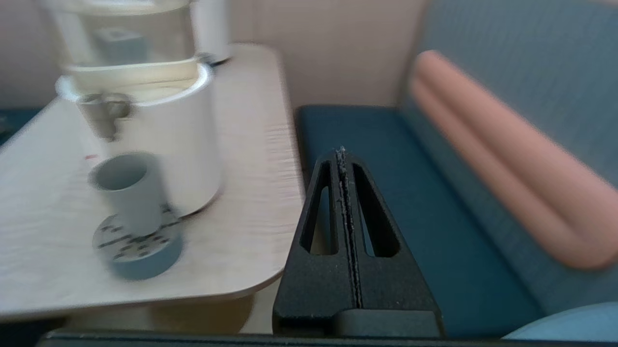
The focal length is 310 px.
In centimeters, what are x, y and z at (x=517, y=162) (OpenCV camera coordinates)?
(57.3, -3.3, 84.6)

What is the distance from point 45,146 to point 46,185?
15.4 centimetres

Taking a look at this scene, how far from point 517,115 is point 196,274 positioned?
930mm

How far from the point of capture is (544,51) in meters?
0.796

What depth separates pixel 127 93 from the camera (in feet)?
1.362

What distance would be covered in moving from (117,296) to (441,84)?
1.203m

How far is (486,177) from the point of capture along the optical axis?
97.5 cm

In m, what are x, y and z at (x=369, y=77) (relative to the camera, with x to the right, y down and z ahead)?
(0.302, -0.479, 1.547)

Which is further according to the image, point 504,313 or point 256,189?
point 504,313

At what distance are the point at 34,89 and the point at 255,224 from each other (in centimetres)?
145.9

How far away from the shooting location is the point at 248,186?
0.652 m

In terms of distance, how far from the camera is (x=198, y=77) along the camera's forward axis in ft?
1.561

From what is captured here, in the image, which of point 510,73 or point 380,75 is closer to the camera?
point 510,73

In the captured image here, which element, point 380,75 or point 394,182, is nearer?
point 394,182

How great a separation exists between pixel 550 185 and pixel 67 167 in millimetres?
1102

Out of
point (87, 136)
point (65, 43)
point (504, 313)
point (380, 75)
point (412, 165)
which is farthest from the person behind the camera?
point (380, 75)

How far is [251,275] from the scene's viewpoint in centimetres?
49.4

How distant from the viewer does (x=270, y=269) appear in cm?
50.4

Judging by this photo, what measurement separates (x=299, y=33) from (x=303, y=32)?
0.023 metres

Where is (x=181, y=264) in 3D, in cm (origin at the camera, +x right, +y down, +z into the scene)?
(-20.5, 14.6, 50.1)

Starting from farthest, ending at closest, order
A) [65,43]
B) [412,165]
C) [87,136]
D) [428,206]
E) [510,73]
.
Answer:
[412,165]
[428,206]
[510,73]
[87,136]
[65,43]

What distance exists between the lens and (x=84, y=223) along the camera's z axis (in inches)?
21.54

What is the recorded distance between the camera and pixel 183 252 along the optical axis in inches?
20.36
